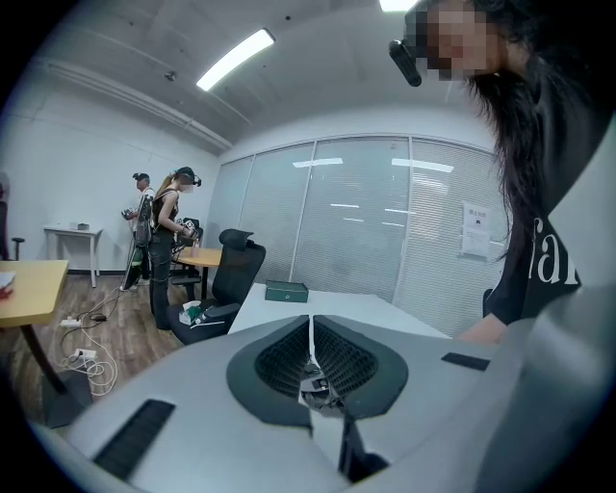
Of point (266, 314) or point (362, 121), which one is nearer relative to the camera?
point (266, 314)

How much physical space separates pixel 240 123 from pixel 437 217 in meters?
3.599

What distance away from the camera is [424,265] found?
1031 millimetres

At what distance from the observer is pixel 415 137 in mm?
1066

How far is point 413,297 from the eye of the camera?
1048 millimetres

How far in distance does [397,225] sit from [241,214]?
1.981 m

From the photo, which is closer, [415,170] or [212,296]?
[415,170]

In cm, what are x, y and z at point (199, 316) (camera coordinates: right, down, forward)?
(-70.7, 46.5, 75.5)

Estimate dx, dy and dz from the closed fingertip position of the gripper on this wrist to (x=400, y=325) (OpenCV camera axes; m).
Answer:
(0.467, 0.368, 0.511)

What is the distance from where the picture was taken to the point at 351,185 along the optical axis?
1.352m

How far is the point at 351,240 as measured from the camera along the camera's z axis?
1.321 meters

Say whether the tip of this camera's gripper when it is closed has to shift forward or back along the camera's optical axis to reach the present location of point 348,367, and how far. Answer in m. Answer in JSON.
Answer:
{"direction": "back", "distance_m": 0.041}

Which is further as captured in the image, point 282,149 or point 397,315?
point 282,149

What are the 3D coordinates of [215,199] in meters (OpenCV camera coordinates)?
(-1.742, -0.837, 2.367)

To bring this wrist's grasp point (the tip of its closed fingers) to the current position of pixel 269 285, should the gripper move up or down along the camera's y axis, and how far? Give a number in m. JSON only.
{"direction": "down", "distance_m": 0.168}

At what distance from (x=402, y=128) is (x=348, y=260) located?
60.21 inches

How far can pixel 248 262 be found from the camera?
1.016 metres

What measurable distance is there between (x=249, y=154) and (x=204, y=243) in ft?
5.944

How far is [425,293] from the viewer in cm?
100.4

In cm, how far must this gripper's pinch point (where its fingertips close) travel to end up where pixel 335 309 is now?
73.4

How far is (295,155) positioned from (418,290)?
1985mm

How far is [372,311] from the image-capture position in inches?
31.41

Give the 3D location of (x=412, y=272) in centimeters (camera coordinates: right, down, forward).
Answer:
(88.0, 24.1, 107.3)

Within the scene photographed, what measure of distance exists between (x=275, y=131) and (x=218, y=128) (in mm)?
1512

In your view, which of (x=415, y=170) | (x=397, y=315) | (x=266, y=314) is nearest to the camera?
(x=266, y=314)

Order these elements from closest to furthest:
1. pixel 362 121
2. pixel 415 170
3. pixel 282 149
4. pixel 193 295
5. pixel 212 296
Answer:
pixel 193 295 → pixel 415 170 → pixel 362 121 → pixel 282 149 → pixel 212 296

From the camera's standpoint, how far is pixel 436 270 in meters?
0.983
